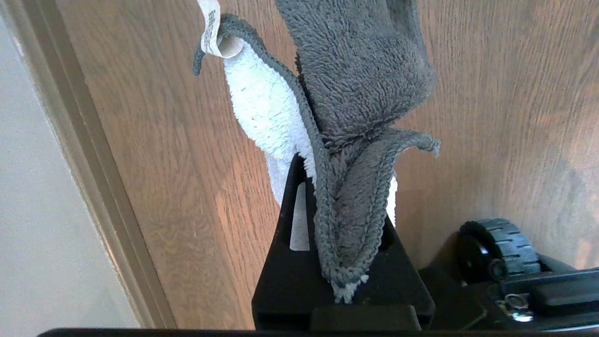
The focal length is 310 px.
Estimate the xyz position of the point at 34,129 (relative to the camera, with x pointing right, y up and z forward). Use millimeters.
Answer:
(-310, 51, 352)

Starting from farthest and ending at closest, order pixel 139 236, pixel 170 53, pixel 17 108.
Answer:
pixel 139 236, pixel 170 53, pixel 17 108

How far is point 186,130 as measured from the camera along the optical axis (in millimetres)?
458

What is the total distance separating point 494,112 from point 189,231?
1.780 feet

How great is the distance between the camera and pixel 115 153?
0.46 meters

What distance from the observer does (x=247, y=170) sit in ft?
1.62

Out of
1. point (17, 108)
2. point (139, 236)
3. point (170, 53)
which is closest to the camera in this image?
point (17, 108)

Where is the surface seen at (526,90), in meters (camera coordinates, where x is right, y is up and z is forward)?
(0.353, 0.128, 0.470)

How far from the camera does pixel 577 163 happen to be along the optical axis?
52.2cm

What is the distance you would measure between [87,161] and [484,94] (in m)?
0.59

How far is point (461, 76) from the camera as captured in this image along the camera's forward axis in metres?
0.45

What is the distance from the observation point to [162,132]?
0.46m

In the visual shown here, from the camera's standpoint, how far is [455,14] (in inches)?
16.75

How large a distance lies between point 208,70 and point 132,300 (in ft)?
1.29

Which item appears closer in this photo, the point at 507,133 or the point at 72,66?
the point at 72,66

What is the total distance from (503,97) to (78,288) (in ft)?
2.21

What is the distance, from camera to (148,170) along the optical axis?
479 millimetres

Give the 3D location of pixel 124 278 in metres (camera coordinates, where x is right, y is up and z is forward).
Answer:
(-0.282, -0.169, 0.485)

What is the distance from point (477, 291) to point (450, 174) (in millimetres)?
200

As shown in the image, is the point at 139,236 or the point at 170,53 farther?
the point at 139,236

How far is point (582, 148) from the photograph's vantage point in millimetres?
512

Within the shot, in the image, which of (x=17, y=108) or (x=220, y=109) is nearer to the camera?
(x=17, y=108)

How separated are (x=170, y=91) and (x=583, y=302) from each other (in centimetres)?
59.0
